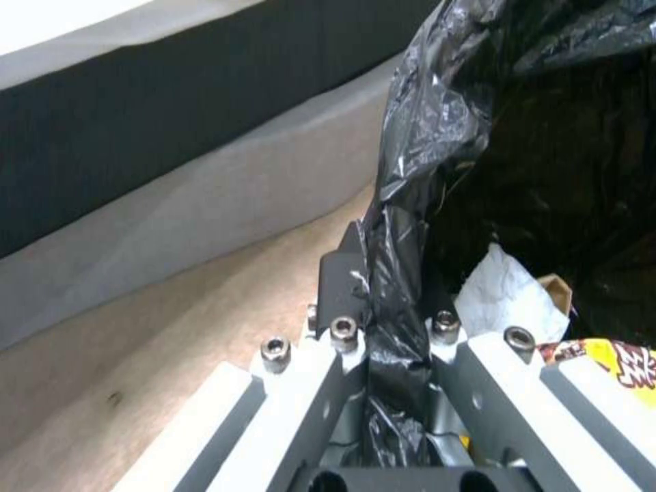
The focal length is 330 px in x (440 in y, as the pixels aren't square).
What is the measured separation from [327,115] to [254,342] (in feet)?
0.899

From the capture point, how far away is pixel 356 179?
2.027 feet

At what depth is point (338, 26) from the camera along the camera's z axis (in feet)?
1.515

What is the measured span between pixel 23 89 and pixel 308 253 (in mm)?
391

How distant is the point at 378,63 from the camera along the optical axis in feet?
1.835

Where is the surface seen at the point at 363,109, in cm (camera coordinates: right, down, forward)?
(5.7, -17.2, 54.0)

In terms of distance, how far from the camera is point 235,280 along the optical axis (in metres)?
0.545

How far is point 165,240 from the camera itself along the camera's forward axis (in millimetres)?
493

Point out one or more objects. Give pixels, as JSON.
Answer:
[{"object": "bag", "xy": [400, 225]}]

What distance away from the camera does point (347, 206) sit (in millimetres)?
640

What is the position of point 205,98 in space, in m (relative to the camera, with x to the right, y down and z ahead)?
(-0.145, -0.135, 0.393)

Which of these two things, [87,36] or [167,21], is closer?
[87,36]

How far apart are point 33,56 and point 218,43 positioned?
17.1 cm

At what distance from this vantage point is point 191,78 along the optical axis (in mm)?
369

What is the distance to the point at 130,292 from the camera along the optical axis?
1.717 ft

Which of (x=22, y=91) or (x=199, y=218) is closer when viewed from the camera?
(x=22, y=91)

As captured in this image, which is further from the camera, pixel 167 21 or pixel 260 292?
pixel 260 292

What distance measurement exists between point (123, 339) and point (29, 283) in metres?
0.124
